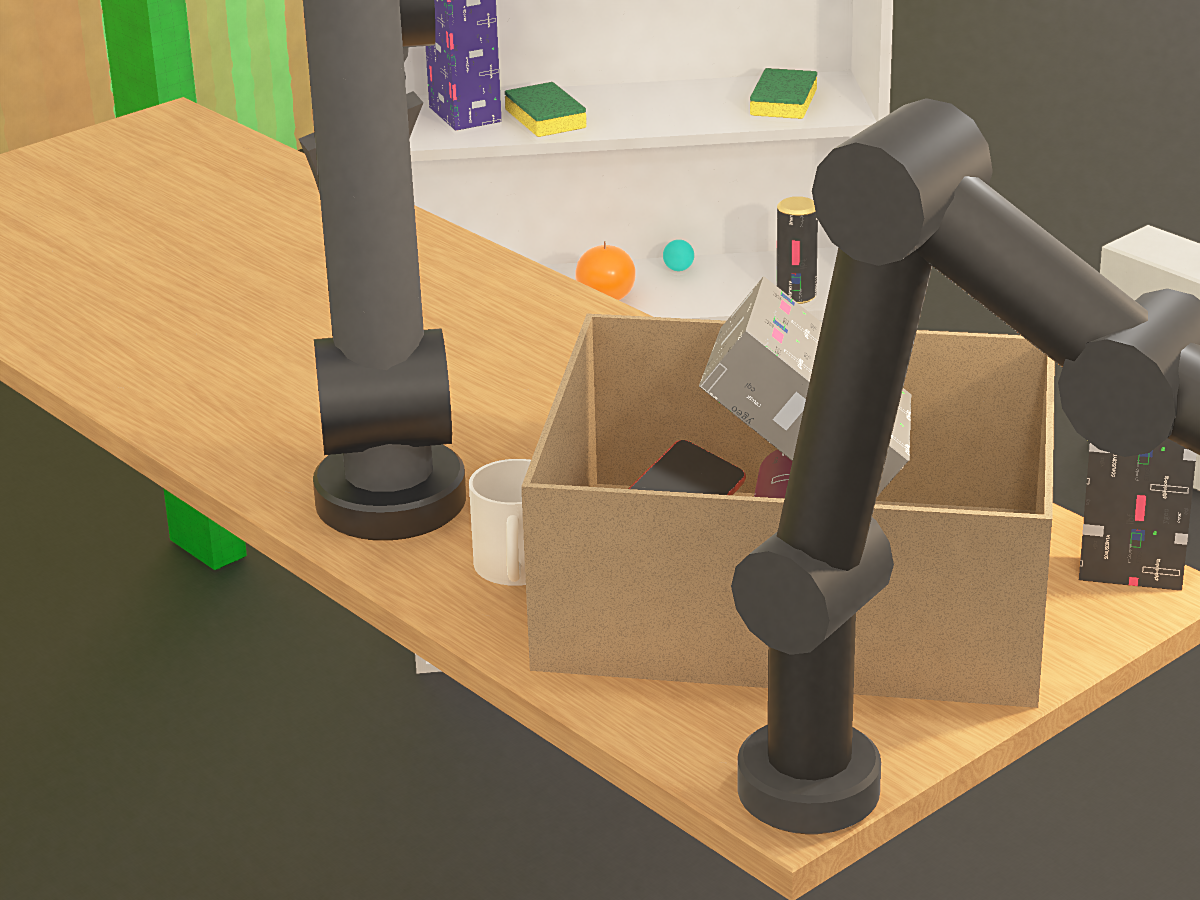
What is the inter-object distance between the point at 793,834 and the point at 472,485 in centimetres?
45.4

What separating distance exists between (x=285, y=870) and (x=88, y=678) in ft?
1.767

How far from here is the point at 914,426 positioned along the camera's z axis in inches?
85.20

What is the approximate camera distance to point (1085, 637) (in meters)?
2.016

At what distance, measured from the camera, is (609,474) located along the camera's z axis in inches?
88.10

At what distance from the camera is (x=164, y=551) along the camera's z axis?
378.6 centimetres

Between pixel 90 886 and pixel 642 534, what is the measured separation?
1.437m

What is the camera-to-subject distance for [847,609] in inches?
67.83

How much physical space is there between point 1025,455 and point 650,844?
113.9cm

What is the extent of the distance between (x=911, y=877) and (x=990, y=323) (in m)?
1.539

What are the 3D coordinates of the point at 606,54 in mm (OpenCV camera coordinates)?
(8, -517, 3269)

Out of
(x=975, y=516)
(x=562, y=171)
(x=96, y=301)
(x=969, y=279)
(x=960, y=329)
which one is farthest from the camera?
(x=960, y=329)

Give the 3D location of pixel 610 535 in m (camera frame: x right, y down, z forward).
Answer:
(0.008, 0.066, 1.920)

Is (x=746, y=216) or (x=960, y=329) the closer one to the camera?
(x=746, y=216)

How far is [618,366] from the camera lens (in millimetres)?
2183

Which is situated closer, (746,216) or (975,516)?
(975,516)

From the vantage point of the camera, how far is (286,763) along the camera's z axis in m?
3.309

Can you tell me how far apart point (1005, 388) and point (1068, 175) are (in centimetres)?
291.1

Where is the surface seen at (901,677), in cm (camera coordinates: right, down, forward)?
(23.4, 17.6, 194.0)

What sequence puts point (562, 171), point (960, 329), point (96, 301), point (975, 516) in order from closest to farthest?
point (975, 516) < point (96, 301) < point (562, 171) < point (960, 329)

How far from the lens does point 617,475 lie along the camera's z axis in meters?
2.237

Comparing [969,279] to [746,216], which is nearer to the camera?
[969,279]

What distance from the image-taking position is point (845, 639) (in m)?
1.755
